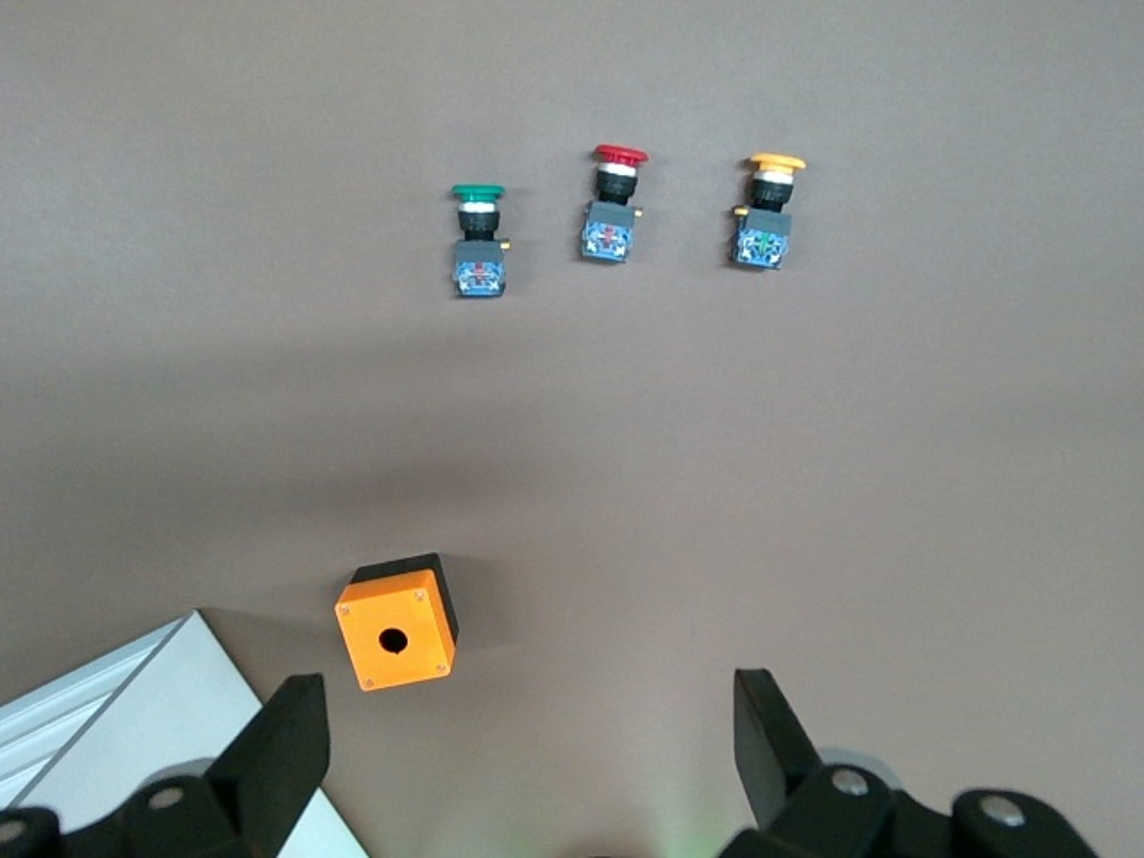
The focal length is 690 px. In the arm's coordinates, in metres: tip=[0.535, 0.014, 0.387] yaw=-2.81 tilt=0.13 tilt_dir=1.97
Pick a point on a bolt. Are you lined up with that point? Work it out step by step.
Bolt: pixel (998, 808)
Spot straight below the gripper: (552, 386)
Offset right in the picture ≈ 0.068 m
Offset up in the picture ≈ 0.023 m, ignoring height (the point only appears below the landing spot because of the viewpoint)
Picture right, in the arm's axes = (cos(yaw), sin(yaw)) = (cos(-2.81), sin(-2.81)) = (-0.946, -0.326)
Picture up, in the arm's axes = (-sin(yaw), cos(yaw)) = (0.326, -0.946)
Move = offset right · picture right + offset up · picture up = 0.068 · (-0.946, -0.326) + 0.023 · (0.326, -0.946) = (-0.057, -0.044) m
New position = tip + move = (0.535, 0.014) + (-0.057, -0.044) = (0.478, -0.030) m
Length of the move = √((-0.057)² + (-0.044)²) = 0.072 m
Lined up (within 0.02 m)? 0.072 ≥ 0.02, so no
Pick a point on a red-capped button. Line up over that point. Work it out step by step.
Red-capped button: pixel (626, 156)
Spot straight below the gripper: (552, 386)
Offset right in the picture ≈ 0.054 m
Offset up in the picture ≈ 0.165 m
Picture right, in the arm's axes = (cos(yaw), sin(yaw)) = (cos(-2.81), sin(-2.81)) = (-0.946, -0.326)
Picture up, in the arm's axes = (-sin(yaw), cos(yaw)) = (0.326, -0.946)
Move = offset right · picture right + offset up · picture up = 0.054 · (-0.946, -0.326) + 0.165 · (0.326, -0.946) = (0.003, -0.174) m
New position = tip + move = (0.535, 0.014) + (0.003, -0.174) = (0.538, -0.160) m
Length of the move = √(0.003² + (-0.174)²) = 0.174 m
Lined up before the move (within 0.02 m)? 0.174 ≥ 0.02, so no
